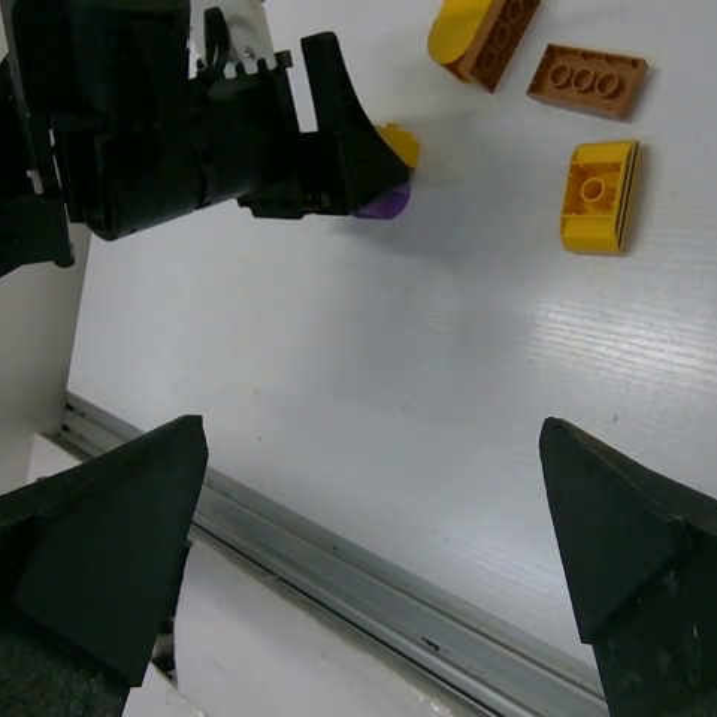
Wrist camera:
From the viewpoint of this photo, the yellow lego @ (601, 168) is 0.32 m away.
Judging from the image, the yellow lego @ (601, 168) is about 0.06 m long.
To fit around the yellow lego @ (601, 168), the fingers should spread 0.03 m.
